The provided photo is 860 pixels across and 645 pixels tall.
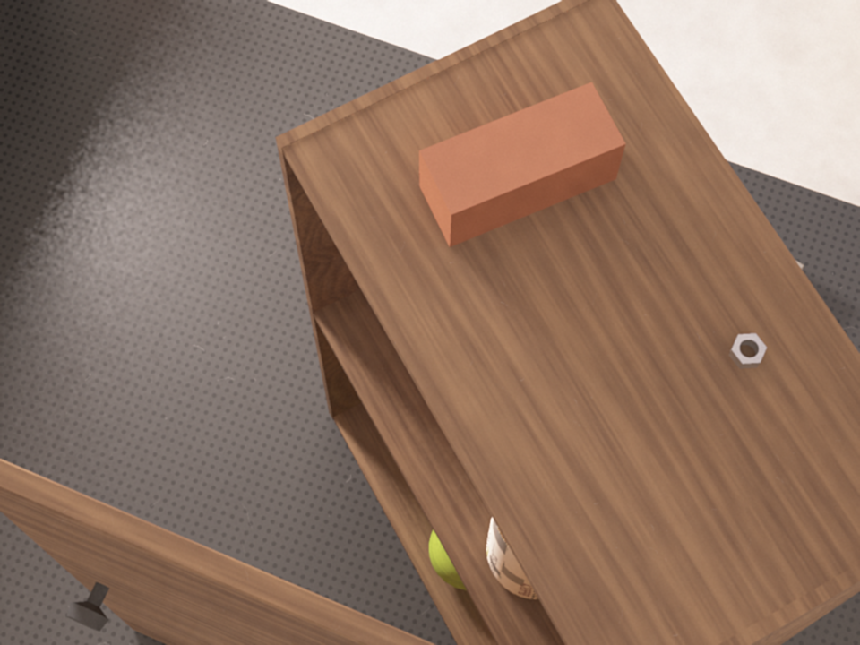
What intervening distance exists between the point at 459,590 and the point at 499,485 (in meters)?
0.512

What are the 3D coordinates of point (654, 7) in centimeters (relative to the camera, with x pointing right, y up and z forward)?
(33.7, 47.3, 225.5)

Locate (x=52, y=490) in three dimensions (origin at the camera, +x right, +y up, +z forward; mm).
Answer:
(-192, -85, 763)

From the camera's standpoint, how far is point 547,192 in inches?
31.54

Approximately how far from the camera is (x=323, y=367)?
1185 mm

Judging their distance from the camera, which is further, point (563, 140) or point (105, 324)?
point (105, 324)

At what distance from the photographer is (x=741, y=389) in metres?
0.784

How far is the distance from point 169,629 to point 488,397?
433mm

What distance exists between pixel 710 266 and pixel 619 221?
2.16 inches

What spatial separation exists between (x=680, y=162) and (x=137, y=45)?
2.520 ft

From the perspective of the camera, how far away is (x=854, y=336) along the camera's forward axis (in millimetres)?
1347

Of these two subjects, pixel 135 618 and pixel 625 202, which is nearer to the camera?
pixel 625 202

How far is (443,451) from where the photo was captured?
1.036m

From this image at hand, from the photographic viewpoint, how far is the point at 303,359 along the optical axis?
4.384ft

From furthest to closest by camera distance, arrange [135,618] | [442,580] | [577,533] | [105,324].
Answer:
[105,324] → [442,580] → [135,618] → [577,533]

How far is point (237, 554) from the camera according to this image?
1.274 metres

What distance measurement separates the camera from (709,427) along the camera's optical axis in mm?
777
